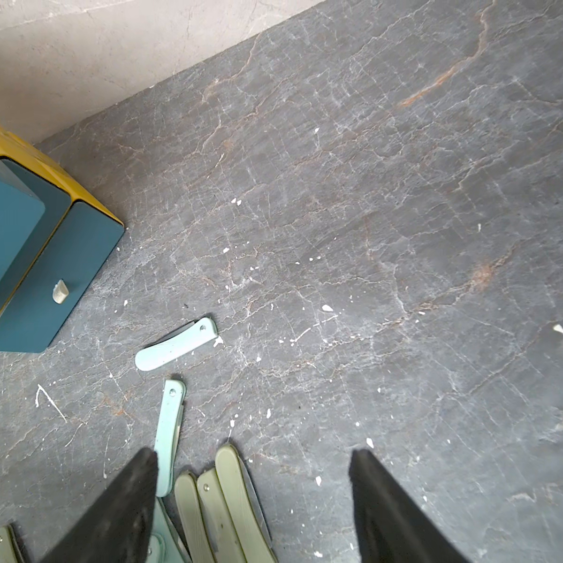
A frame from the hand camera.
1. Which side edge, left or right, could the drawer at pixel (87,235) reach with the shorter sideways trip?
left
2. If the robot was trying to centre the drawer at pixel (87,235), did its aim overshoot to the left?
no
